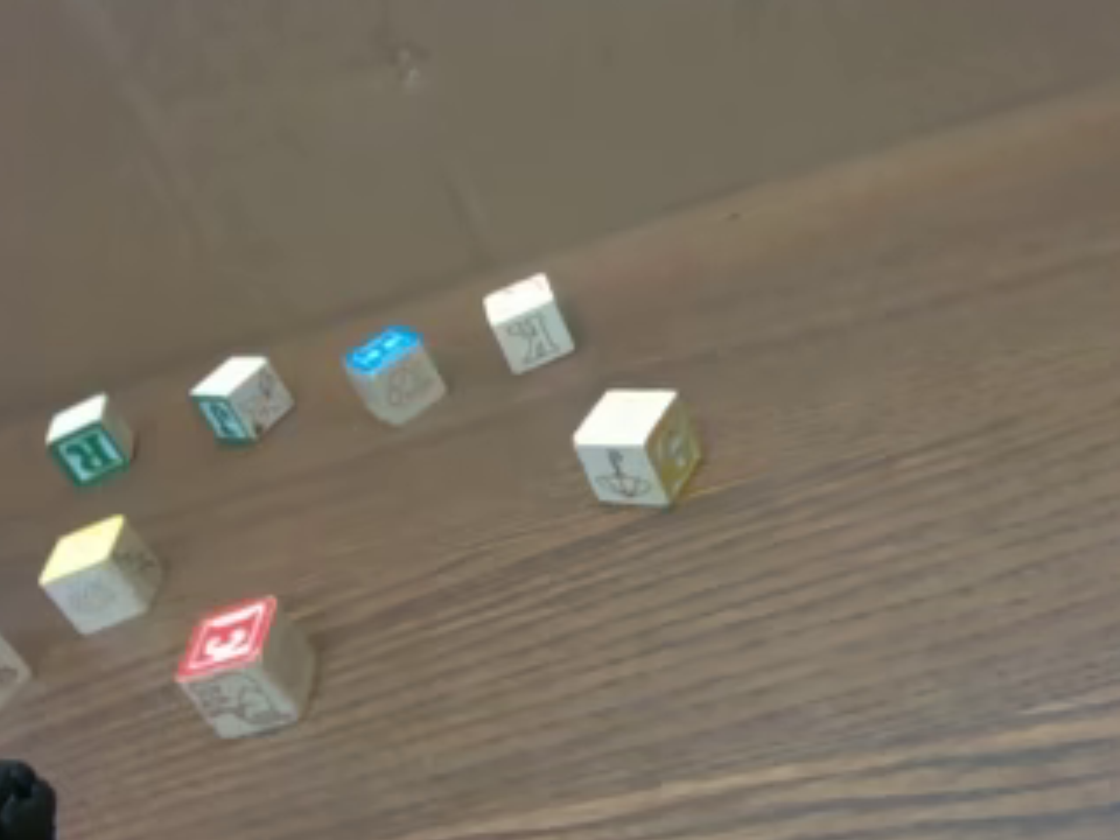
Question: To grasp the pale cream cube at <635, 435>, what opening width is needed?
A: 4.3 centimeters
B: 2.3 centimeters
C: 8.2 centimeters
Answer: A

Question: What is the Euclidean distance between the pale cream cube at <635, 435> and the teal-faced cube at <89, 435>?
A: 32.9 centimeters
B: 63.4 centimeters
Answer: A

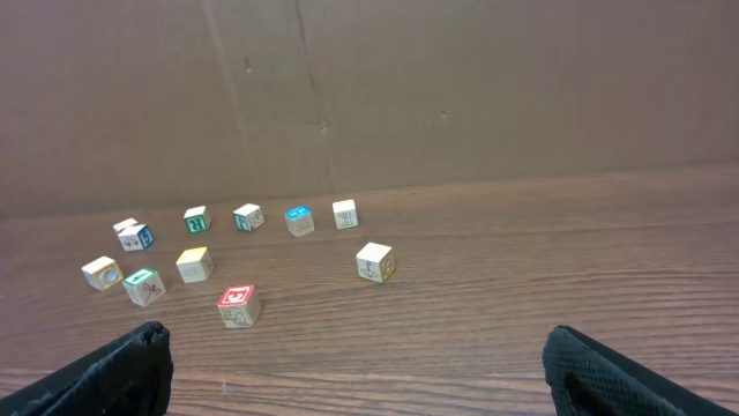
Question: To grasp the red-faced cube at <239, 299>, what opening width is needed?
A: 8.1 centimeters
B: 35.5 centimeters
C: 3.9 centimeters
D: 17.0 centimeters
Answer: C

Question: What is the Euclidean distance between the pale cream cube at <196, 266> and the teal-faced cube at <247, 215>?
A: 21.5 centimeters
B: 6.8 centimeters
C: 3.8 centimeters
D: 12.1 centimeters
Answer: D

